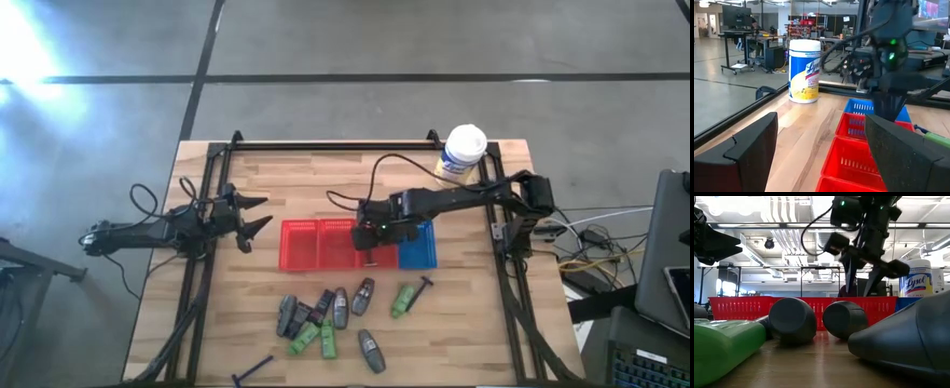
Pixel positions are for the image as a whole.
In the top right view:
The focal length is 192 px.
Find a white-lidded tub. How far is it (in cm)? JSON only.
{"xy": [804, 70], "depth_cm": 59.8}
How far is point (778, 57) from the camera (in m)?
3.607
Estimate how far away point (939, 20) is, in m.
1.068
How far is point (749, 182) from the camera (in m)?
0.067
